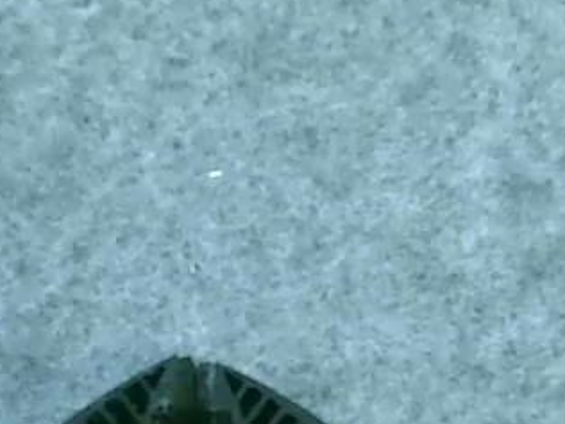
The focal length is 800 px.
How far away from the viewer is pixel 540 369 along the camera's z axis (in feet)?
0.447

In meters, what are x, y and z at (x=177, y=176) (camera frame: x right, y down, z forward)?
(-0.016, -0.006, 0.127)

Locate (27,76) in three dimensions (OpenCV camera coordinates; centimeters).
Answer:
(-3.9, -2.1, 12.3)

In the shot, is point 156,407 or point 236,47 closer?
point 156,407

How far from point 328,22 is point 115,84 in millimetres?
35

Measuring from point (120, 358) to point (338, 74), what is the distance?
0.187 feet

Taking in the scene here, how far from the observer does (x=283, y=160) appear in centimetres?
12.9

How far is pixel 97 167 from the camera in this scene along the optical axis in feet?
0.410

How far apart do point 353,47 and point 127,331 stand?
58 millimetres

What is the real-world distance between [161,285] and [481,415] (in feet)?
0.188

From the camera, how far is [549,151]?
136 mm

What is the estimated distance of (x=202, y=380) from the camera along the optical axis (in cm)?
12.3

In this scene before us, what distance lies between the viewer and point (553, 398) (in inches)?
5.37

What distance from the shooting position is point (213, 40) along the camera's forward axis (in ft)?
0.418

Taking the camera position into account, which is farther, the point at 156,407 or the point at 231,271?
the point at 231,271

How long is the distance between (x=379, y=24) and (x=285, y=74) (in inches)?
0.69

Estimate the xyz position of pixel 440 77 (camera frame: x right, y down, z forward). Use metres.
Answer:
(0.026, -0.022, 0.133)

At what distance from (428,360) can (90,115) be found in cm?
6.7

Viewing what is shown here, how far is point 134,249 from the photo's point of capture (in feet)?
0.413

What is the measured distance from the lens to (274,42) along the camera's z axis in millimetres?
129
